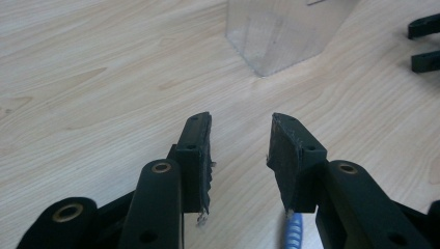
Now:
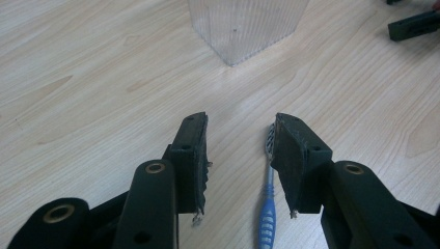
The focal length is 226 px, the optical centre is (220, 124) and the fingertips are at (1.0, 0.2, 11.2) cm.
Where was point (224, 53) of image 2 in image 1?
[256, 64]
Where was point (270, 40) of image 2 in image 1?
[299, 58]
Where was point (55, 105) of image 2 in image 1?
[87, 93]
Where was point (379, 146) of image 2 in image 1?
[402, 170]
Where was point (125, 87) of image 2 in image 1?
[157, 85]
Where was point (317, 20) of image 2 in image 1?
[342, 45]
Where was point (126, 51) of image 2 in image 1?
[160, 51]
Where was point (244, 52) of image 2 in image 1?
[274, 66]
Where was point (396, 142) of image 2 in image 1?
[419, 168]
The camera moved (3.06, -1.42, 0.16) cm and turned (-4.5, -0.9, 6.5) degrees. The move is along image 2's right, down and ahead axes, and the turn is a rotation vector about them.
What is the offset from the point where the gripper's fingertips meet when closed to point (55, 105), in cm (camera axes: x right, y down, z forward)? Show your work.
Same point in image 1: (87, 93)
Lens distortion: small
Without the rotation = (87, 93) rotated by (4.5, 0.9, -6.5) degrees = (87, 90)
Disparity in x = 87 − 55 = 32 px
Pixels from centre = 87 − 220 = -133 px
Depth = (focal length × move right − pixels from centre × move ahead) ÷ disparity = (226 × 3.06 − (-133) × 0.16) ÷ 32 = (691.56 − (-21.28)) ÷ 32 = 712.84 ÷ 32 = 22.3 cm
Right of the camera = (x − centre x) × depth ÷ focal length = (55 − 220) × 22.3 ÷ 226 = -16.3 cm
Down from the camera = (y − centre y) × depth ÷ focal length = (105 − 124) × 22.3 ÷ 226 = -1.9 cm
From the fingertips = (right, down, depth) − fingertips = (-16.3, -1.9, 22.3) − (1.0, 0.2, 11.2) = (-17.3, -2.1, 11.1) cm
If I closed now, would that point be between the fingertips? no
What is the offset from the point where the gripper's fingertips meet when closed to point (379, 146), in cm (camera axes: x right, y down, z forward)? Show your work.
Same point in image 1: (402, 170)
Lens distortion: small
Without the rotation = (402, 170) rotated by (4.5, 0.9, -6.5) degrees = (409, 131)
Disparity in x = 409 − 379 = 30 px
Pixels from centre = 409 − 220 = 189 px
Depth = (focal length × move right − pixels from centre × move ahead) ÷ disparity = (226 × 3.06 − 189 × 0.16) ÷ 30 = (691.56 − 30.24) ÷ 30 = 661.32 ÷ 30 = 22.0 cm
Right of the camera ≈ 15.6 cm
Down from the camera ≈ 2.2 cm
From the fingertips = (right, down, depth) − fingertips = (15.6, 2.2, 22.0) − (1.0, 0.2, 11.2) = (14.6, 2.0, 10.8) cm
If I closed now, would that point be between the fingertips? no
